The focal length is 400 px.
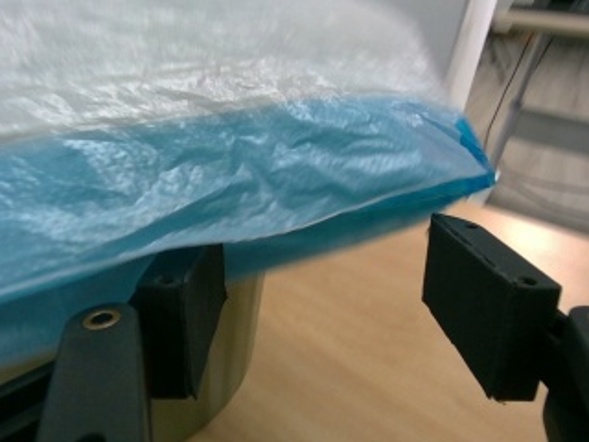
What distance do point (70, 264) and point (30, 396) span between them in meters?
0.03

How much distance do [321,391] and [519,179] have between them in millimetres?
2008

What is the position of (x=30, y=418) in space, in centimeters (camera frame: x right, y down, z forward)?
(-4.1, 3.0, 6.1)

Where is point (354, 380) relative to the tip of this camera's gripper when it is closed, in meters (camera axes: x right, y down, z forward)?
(0.031, 0.096, 0.144)

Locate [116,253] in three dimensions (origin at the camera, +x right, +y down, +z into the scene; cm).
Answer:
(-3.7, 0.7, 8.2)

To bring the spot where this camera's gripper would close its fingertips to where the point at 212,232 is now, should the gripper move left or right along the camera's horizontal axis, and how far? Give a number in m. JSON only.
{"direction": "left", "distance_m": 0.026}

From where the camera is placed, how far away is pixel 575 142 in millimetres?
1553

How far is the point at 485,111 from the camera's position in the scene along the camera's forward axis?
107.14 inches

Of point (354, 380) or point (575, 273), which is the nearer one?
point (354, 380)

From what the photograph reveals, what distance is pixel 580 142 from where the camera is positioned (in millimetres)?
1544

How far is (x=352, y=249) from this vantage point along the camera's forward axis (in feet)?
1.22

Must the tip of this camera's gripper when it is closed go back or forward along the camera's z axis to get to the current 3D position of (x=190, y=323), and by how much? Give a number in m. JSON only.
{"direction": "back", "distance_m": 0.039}

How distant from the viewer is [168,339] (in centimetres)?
7.1

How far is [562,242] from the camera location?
1.324ft

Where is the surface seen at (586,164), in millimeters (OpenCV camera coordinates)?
(1539, -297, 2113)

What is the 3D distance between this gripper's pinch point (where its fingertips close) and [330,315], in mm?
200

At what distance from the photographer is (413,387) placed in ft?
0.84

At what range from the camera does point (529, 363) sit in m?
0.07

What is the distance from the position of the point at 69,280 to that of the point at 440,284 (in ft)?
0.27

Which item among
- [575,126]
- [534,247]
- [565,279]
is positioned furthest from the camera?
[575,126]

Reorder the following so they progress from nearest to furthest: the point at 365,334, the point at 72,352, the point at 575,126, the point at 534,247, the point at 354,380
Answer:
the point at 72,352 → the point at 354,380 → the point at 365,334 → the point at 534,247 → the point at 575,126

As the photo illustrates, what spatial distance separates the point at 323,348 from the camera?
0.28 metres

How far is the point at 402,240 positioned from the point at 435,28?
142.0 cm

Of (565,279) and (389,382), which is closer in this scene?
(389,382)

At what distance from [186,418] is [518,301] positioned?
19.5 cm

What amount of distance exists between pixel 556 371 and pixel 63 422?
0.07m

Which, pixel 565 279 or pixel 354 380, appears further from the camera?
pixel 565 279
